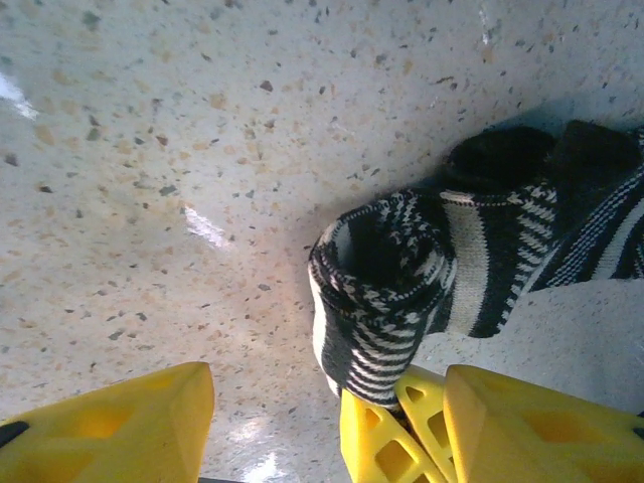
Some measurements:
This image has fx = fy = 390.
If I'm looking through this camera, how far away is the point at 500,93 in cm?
11.5
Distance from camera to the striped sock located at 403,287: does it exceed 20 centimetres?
No
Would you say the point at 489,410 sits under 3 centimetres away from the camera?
No
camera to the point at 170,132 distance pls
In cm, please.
8.9
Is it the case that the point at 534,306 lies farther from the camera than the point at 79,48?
Yes
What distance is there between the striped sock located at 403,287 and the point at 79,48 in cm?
8.6
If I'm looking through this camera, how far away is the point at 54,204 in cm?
8.9
